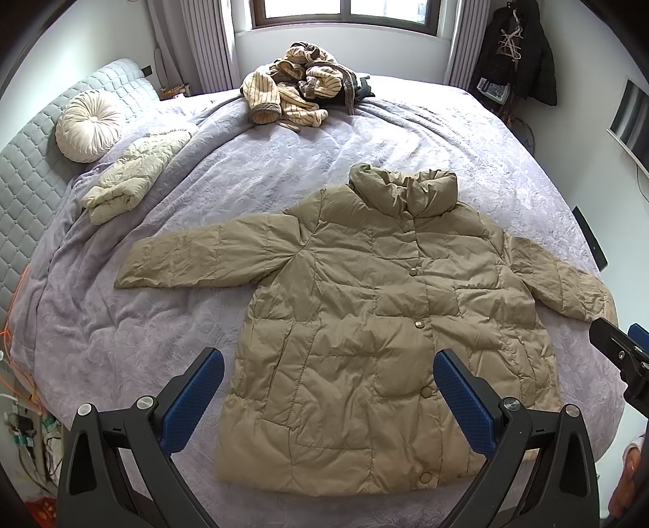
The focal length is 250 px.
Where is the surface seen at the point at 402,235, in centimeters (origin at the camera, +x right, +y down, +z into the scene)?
(14.9, -8.2, 48.3)

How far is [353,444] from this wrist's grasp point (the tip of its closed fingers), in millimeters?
230

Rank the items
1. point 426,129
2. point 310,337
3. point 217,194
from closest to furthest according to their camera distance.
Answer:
point 310,337, point 217,194, point 426,129

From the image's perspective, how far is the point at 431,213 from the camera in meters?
0.490

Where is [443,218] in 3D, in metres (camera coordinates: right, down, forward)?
(0.247, -0.124, 0.489)

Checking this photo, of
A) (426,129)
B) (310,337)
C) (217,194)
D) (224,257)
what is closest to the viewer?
(310,337)

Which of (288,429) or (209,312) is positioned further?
(209,312)

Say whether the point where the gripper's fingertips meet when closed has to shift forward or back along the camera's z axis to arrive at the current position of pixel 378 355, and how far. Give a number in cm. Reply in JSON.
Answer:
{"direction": "forward", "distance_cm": 20.5}

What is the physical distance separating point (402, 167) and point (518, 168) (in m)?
0.495

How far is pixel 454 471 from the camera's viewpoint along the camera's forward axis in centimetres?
23.1

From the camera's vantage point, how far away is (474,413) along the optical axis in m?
0.072

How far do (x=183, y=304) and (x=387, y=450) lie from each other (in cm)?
42.5

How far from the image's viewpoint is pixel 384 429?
0.909ft

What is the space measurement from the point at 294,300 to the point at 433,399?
261 mm

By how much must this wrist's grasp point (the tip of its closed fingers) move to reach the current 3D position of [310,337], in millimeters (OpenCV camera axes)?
(-24, 55, 234)

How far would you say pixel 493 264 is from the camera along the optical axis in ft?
1.390

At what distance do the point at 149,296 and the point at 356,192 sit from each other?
494 mm

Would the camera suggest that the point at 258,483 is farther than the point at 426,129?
No

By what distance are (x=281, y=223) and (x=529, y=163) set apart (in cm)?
93.2

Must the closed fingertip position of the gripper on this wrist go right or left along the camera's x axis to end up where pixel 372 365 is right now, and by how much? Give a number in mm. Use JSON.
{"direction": "right", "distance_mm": 64}

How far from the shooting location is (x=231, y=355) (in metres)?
0.375

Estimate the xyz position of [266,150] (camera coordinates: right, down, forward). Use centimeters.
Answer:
(-18.5, -38.5, 68.8)

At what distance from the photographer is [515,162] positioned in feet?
2.189

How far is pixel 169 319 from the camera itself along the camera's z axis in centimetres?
41.0

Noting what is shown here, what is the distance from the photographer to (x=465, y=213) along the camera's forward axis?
482 mm

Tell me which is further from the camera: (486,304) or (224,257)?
(224,257)

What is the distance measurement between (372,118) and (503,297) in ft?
2.451
